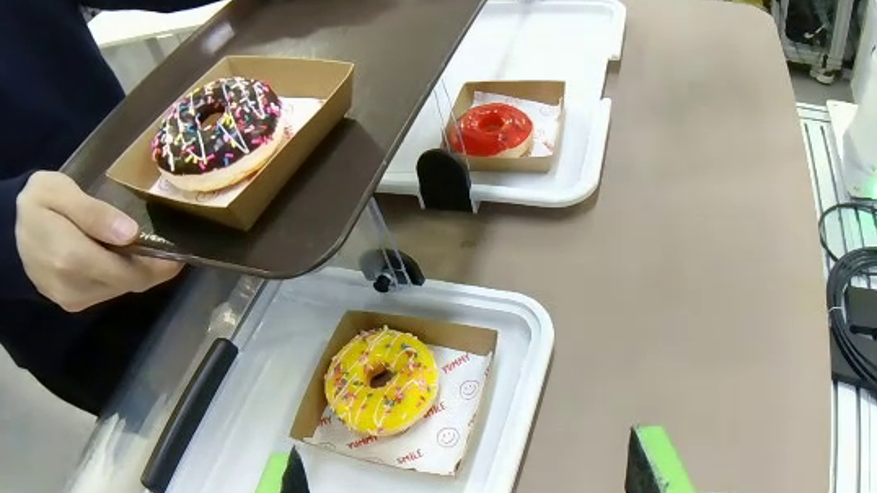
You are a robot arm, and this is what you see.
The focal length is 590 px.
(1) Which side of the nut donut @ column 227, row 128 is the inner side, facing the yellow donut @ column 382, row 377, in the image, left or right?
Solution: right
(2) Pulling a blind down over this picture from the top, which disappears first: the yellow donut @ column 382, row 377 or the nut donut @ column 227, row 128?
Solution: the nut donut
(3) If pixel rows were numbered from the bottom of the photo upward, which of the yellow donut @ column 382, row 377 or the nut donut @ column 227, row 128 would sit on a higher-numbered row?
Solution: the nut donut
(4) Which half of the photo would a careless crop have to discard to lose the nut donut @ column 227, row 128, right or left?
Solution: left
